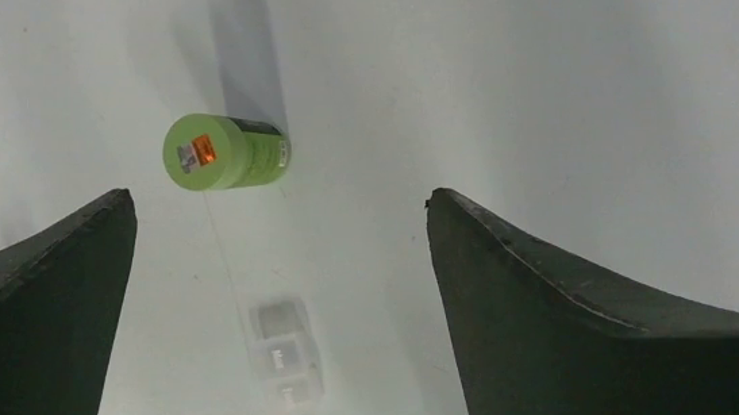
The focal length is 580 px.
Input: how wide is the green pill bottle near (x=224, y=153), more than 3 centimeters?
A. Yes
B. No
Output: A
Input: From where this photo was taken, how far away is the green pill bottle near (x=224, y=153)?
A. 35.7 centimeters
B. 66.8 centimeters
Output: A
